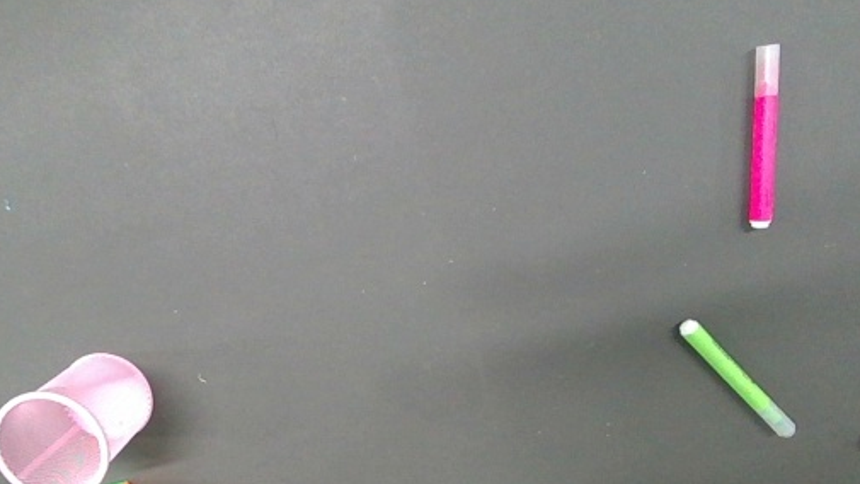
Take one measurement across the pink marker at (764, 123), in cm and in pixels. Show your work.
Actual size ≈ 13.1 cm
Edges: (760, 227), (768, 45)
Size in pixels = √((768 - 760)² + (227 - 45)²) = 182 px
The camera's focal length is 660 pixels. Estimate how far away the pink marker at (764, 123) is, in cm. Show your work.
Depth = focal length · actual size / size in pixels = 660 · 13.1 / 182 = 47.5 cm
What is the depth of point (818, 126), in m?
0.486
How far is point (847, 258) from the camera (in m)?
0.509
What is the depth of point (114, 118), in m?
0.518
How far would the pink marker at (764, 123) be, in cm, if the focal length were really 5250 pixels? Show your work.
Depth = focal length · actual size / size in pixels = 5250 · 13.1 / 182 = 377.9 cm
